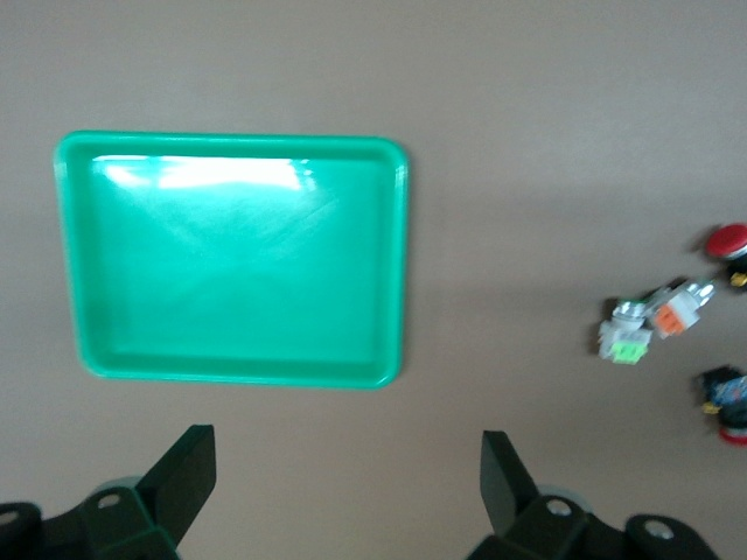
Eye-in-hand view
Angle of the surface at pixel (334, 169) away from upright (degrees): 88
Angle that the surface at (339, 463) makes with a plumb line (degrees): 90
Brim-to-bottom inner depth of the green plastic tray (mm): 23
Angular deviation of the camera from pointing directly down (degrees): 12
